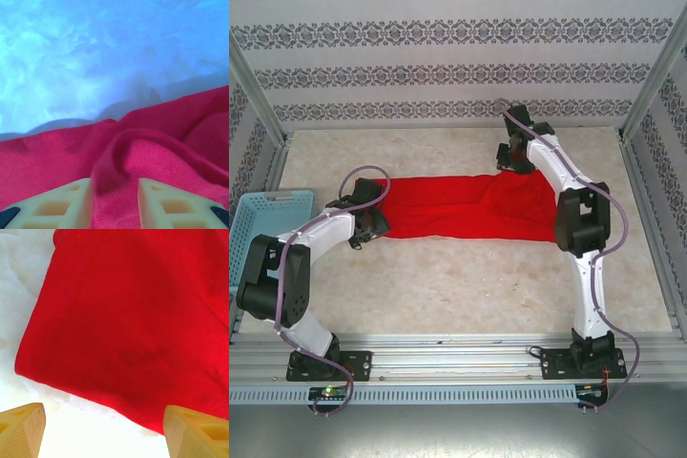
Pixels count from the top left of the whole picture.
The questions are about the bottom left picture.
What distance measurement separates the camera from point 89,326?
12.4 centimetres

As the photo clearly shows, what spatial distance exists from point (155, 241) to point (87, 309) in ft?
0.206

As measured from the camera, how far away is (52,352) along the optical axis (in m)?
0.118

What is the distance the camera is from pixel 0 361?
117 millimetres

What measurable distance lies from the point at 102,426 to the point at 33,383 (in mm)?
56

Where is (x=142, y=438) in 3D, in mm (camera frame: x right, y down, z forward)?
(20, 68, 134)

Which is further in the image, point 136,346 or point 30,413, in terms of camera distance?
point 136,346

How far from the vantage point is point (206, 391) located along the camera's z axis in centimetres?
13.8

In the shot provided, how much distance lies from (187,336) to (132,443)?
0.279 feet

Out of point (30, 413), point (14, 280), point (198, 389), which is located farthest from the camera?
point (198, 389)

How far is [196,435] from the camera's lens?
65 millimetres

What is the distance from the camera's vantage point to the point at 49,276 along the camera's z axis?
11.5cm

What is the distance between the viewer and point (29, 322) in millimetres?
115

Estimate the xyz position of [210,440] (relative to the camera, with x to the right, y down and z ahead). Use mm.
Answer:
(32, 32, 63)

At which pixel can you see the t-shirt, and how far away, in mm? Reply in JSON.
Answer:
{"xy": [144, 324], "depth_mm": 130}

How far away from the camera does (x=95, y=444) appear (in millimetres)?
129

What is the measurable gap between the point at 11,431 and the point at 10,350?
0.068 meters

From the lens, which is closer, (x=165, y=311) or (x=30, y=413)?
(x=30, y=413)
